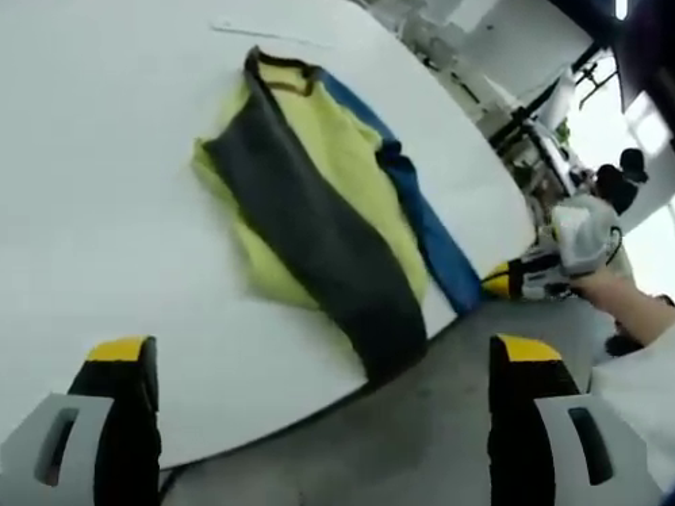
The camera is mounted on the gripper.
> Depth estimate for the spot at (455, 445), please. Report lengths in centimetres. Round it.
24 centimeters
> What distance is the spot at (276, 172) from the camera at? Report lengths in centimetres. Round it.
25 centimeters
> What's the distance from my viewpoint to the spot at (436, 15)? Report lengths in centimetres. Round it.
284 centimeters
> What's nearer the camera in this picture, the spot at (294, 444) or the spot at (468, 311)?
The spot at (294, 444)
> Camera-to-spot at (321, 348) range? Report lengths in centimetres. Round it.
24 centimeters
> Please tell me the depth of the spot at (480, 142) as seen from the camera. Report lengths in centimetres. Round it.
70 centimeters
